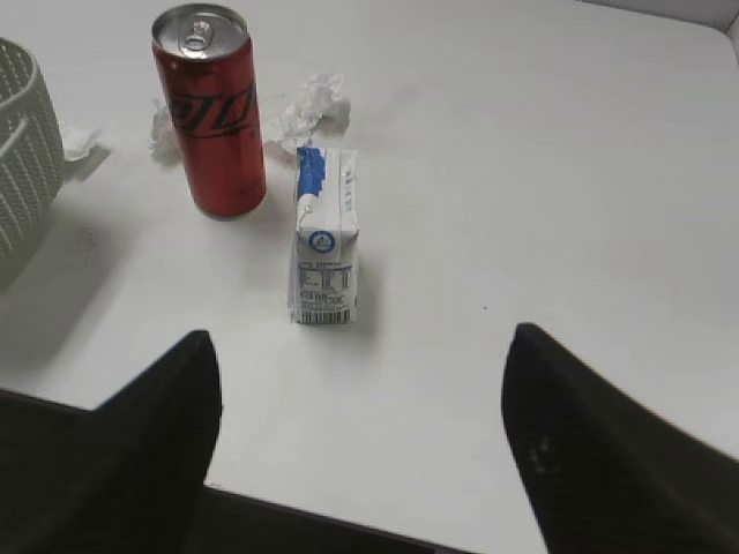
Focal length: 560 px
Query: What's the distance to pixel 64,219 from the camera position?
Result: Roughly 40.2 cm.
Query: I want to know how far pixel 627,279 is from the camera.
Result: Roughly 40.4 cm.
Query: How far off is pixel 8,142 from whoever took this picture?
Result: Roughly 29.9 cm.
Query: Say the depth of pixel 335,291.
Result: Roughly 32.8 cm.
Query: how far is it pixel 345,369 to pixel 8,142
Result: Roughly 22.2 cm.
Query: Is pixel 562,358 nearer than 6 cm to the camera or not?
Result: No.
